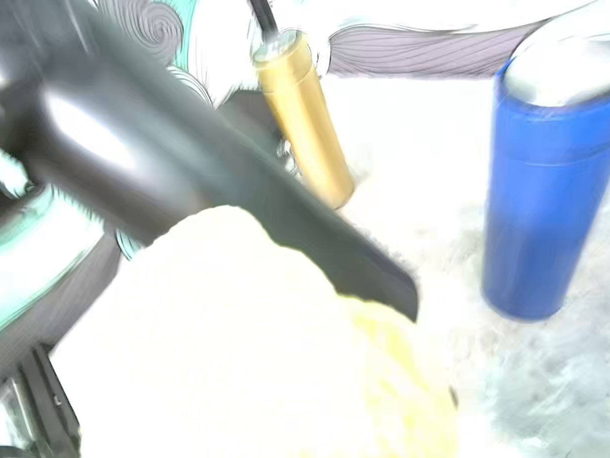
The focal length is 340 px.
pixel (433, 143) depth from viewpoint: 52 cm
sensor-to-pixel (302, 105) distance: 39 cm
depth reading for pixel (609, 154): 20 cm
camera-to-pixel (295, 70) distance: 36 cm
